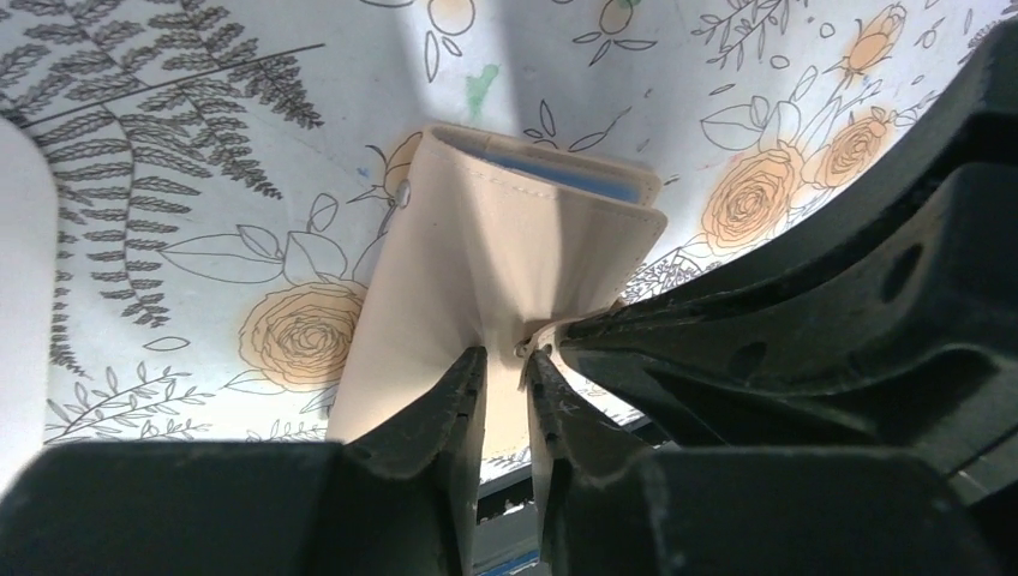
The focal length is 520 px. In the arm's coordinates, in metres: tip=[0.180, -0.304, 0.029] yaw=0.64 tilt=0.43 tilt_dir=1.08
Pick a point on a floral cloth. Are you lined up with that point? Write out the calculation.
Floral cloth: pixel (223, 117)
Spot straight below the gripper: (501, 354)
Gap right in the picture ≈ -0.052 m
Gap up in the picture ≈ 0.071 m
Picture right, in the arm's axes = (cos(yaw), sin(yaw)) = (cos(0.64), sin(0.64)) = (0.802, 0.597)
Picture up, in the arm's axes = (-sin(yaw), cos(yaw)) = (-0.597, 0.802)
Move = gap right × picture right + gap up × picture up = -0.052 × (0.802, 0.597) + 0.071 × (-0.597, 0.802) = (-0.084, 0.026) m
Target = tip + move = (0.180, -0.304) + (-0.084, 0.026) = (0.096, -0.278) m
Distance to move = √((-0.084)² + 0.026²) = 0.088 m
Lined up (within 0.02 m)? 0.088 ≥ 0.02, so no
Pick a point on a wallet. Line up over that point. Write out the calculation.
Wallet: pixel (528, 227)
Spot straight below the gripper: (501, 354)
Gap right in the picture ≈ 0.007 m
Gap up in the picture ≈ 0.042 m
Picture right, in the arm's axes = (cos(yaw), sin(yaw)) = (cos(0.64), sin(0.64)) = (0.802, 0.597)
Picture up, in the arm's axes = (-sin(yaw), cos(yaw)) = (-0.597, 0.802)
Move = gap right × picture right + gap up × picture up = 0.007 × (0.802, 0.597) + 0.042 × (-0.597, 0.802) = (-0.019, 0.038) m
Target = tip + move = (0.180, -0.304) + (-0.019, 0.038) = (0.161, -0.266) m
Distance to move = √((-0.019)² + 0.038²) = 0.042 m
Lined up already (within 0.02 m)? 0.042 ≥ 0.02, so no
